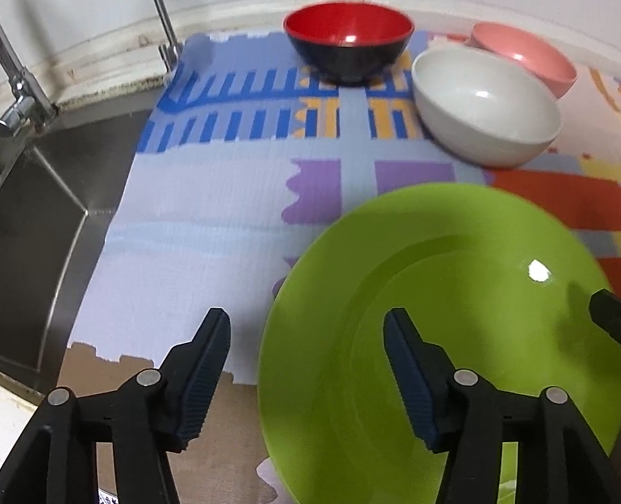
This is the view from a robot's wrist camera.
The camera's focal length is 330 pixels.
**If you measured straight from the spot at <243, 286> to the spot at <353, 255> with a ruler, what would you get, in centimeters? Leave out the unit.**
6.9

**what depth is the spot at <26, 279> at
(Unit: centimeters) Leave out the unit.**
36.1

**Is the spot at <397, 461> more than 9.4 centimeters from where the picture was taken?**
yes

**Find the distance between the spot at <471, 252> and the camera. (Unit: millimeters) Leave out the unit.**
181

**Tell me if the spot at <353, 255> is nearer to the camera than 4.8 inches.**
no

